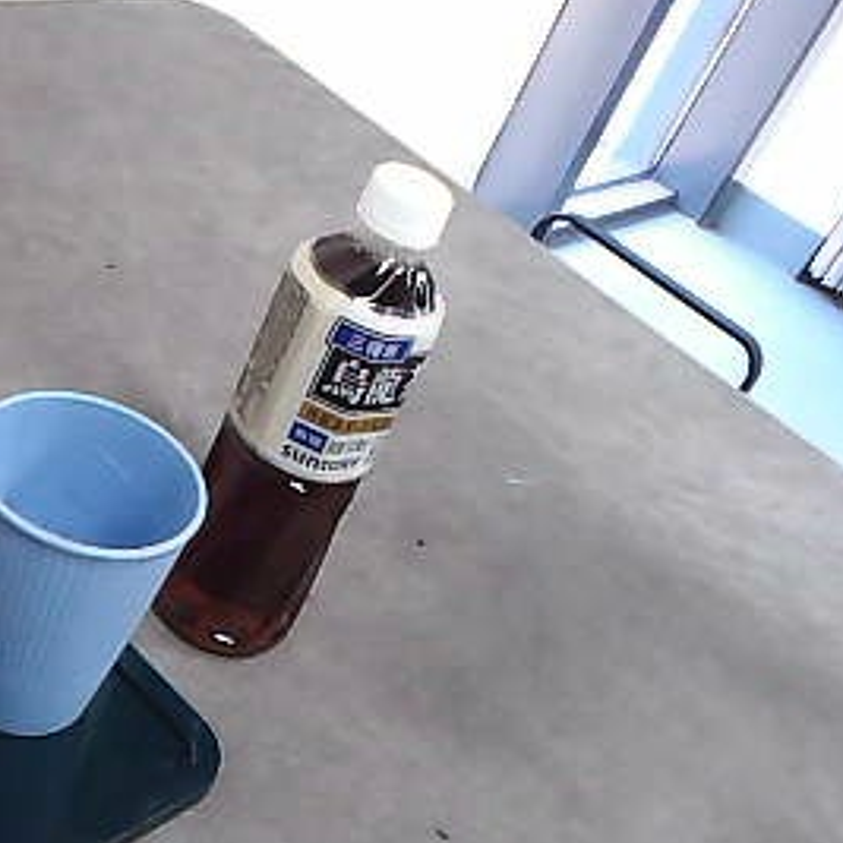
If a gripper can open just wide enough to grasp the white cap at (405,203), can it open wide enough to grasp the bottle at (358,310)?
no
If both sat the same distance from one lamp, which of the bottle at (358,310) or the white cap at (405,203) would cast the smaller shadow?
the white cap
